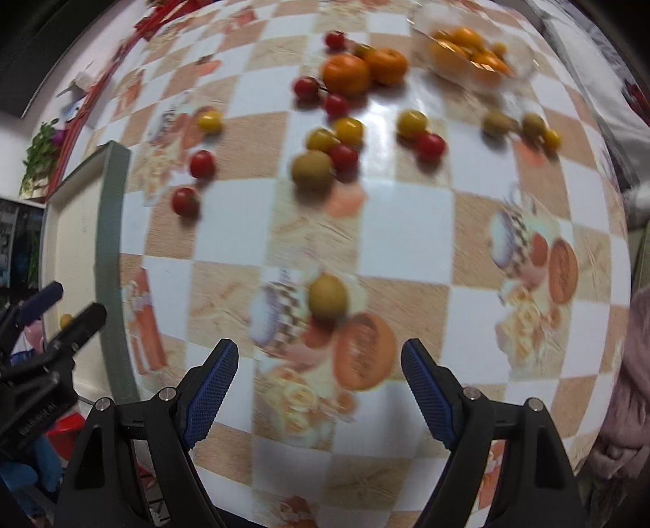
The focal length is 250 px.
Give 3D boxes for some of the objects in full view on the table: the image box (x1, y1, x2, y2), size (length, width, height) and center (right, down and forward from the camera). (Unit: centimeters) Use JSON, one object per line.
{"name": "red cherry tomato", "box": [416, 133, 446, 162], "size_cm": [2.0, 1.8, 1.8], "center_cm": [7.3, -7.9, 15.0]}
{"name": "red cherry tomato", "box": [329, 143, 358, 172], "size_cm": [1.8, 1.7, 1.7], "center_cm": [1.3, -6.9, 15.9]}
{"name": "red cherry tomato", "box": [324, 94, 349, 119], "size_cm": [1.8, 1.7, 1.7], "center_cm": [1.0, -11.8, 16.4]}
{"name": "red cherry tomato", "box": [293, 76, 320, 101], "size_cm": [1.8, 1.7, 2.0], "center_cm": [-1.2, -14.2, 16.9]}
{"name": "red cherry tomato", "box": [171, 187, 199, 217], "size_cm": [1.9, 1.9, 1.8], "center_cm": [-10.8, -5.0, 17.4]}
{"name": "red cherry tomato", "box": [189, 150, 216, 179], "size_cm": [2.0, 1.8, 1.8], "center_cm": [-9.7, -8.1, 17.6]}

